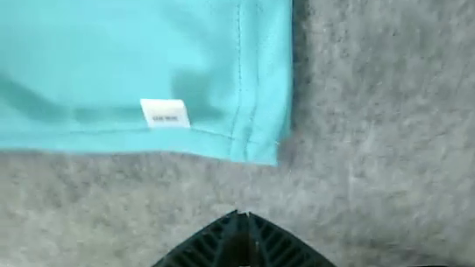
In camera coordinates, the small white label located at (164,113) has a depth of 15.3 centimetres.
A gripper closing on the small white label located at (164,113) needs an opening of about 1.1 centimetres.
